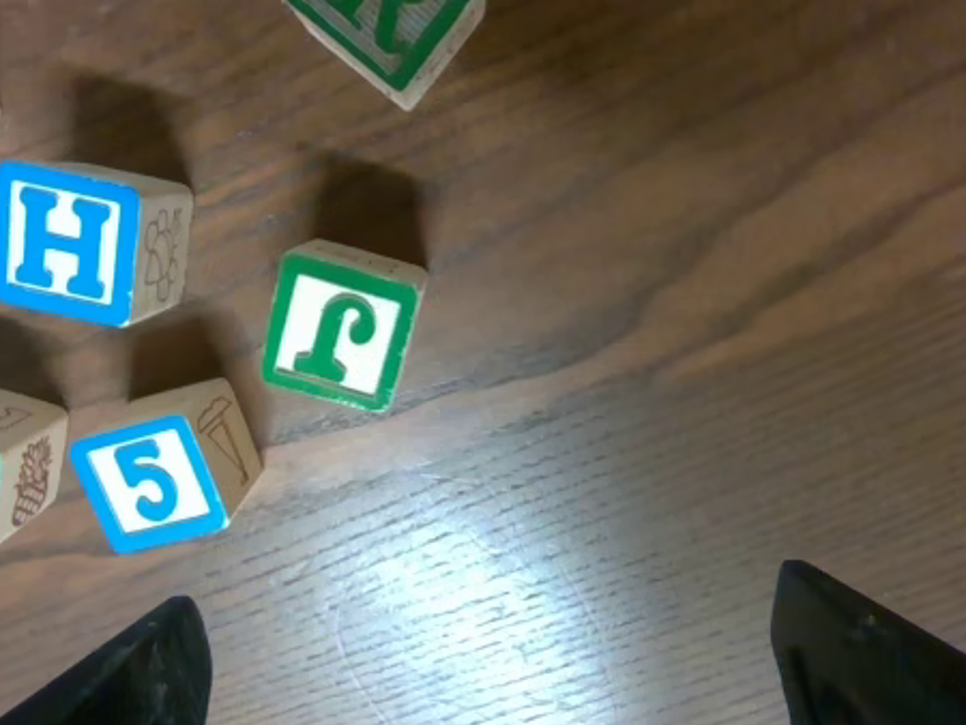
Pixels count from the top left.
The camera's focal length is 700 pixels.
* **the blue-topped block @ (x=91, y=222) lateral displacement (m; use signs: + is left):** 0.079
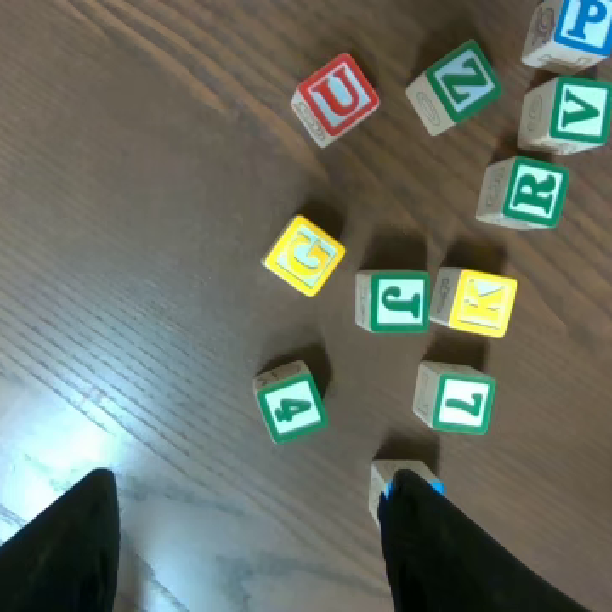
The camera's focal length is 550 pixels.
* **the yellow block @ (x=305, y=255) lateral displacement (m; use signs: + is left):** -0.028
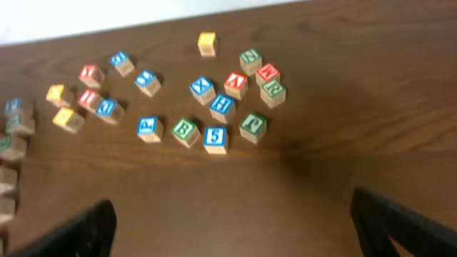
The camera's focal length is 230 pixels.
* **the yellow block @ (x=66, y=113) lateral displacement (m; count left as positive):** 0.286
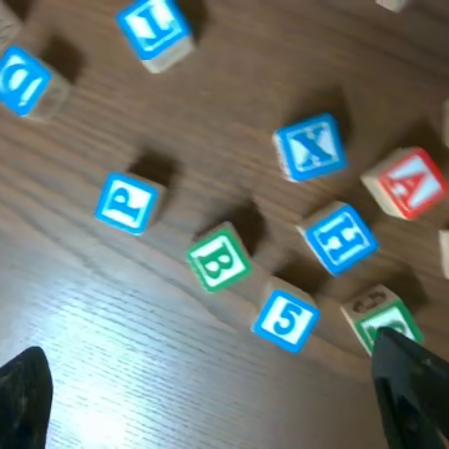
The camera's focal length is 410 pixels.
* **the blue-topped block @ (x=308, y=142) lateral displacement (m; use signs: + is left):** -0.059
